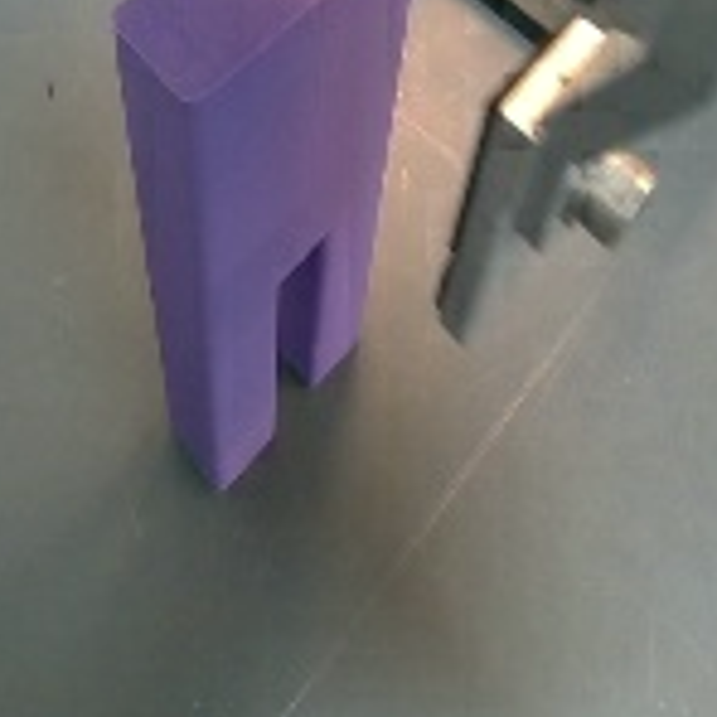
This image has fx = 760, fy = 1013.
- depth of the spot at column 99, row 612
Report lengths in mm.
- Around 173 mm.
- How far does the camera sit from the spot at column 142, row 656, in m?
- About 0.171 m.
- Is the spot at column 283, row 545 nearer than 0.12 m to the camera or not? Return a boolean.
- False
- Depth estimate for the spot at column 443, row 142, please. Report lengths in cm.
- The depth is 24.1 cm.
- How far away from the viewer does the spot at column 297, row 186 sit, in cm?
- 13.9 cm.
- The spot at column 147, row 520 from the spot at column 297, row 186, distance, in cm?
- Estimated: 8.0 cm.
